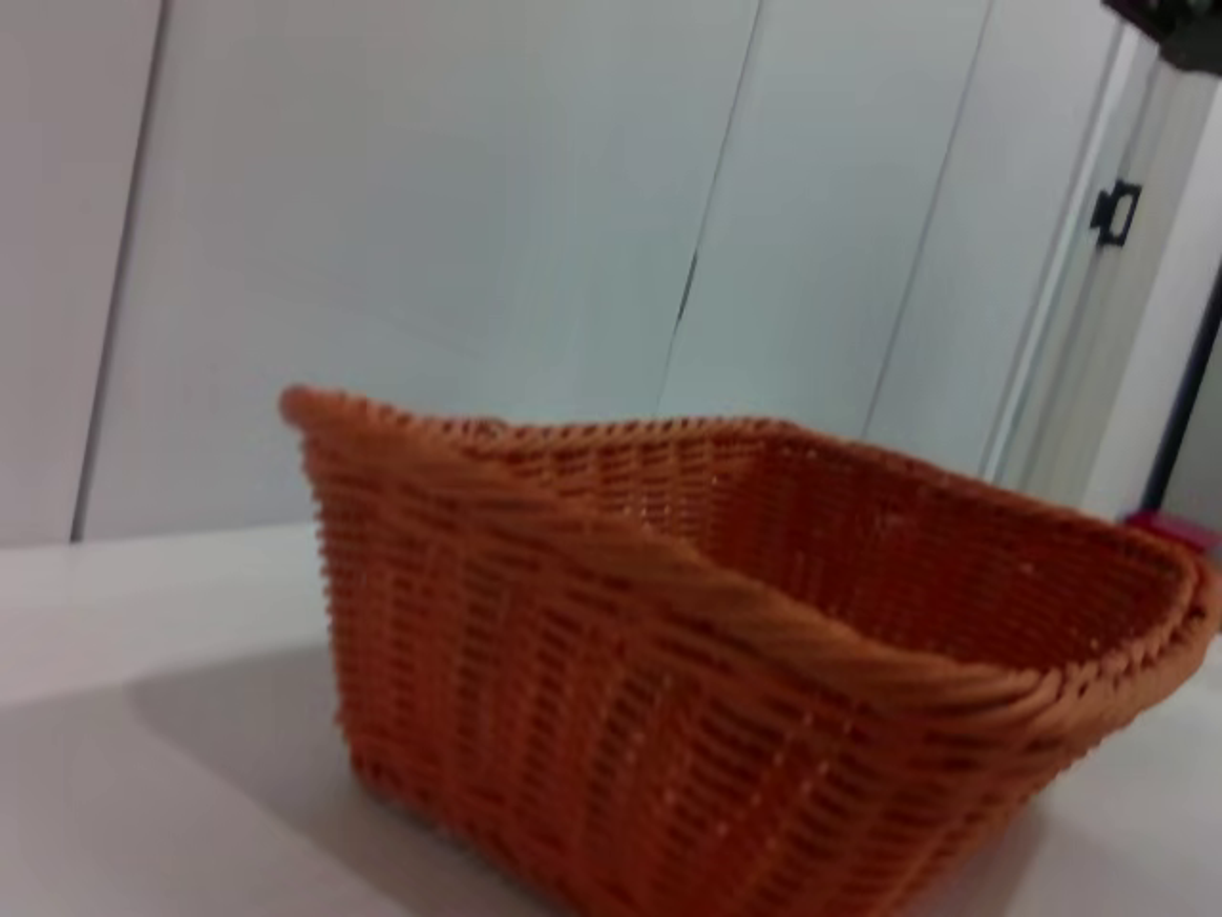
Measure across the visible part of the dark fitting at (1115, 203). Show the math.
Physical size: about 13.8 cm
Edge pixels: (1103, 246), (1123, 180)
Apparent size = sqrt((1123 - 1103)^2 + (246 - 180)^2) = 69 px
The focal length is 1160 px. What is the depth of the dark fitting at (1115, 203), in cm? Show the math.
Distance = focal length * physical size / apparent size = 1160 * 13.8 / 69 = 232.0 cm
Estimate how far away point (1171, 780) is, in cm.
46.5
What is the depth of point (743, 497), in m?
0.501
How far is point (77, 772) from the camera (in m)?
0.284
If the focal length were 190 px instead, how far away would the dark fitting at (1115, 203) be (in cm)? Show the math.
Distance = focal length * physical size / apparent size = 190 * 13.8 / 69 = 38.0 cm
